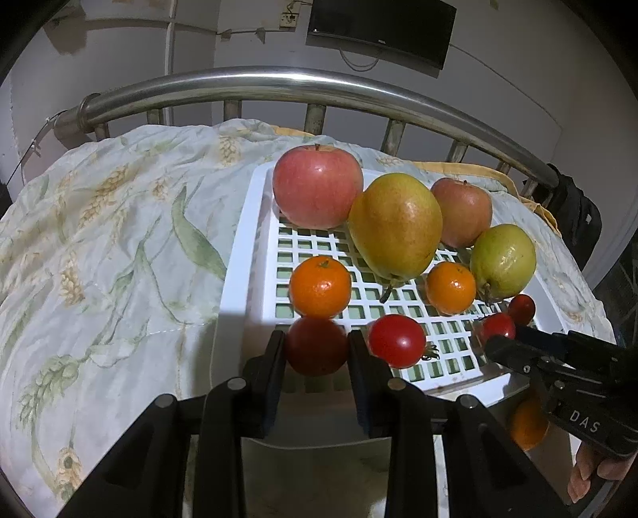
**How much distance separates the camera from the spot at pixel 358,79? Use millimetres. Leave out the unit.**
288

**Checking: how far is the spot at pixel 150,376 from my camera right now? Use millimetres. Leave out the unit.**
108

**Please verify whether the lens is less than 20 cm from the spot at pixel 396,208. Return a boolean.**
True

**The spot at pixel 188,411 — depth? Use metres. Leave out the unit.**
0.066

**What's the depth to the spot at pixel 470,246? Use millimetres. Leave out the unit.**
212

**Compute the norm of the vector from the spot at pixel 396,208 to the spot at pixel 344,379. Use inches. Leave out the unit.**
4.2

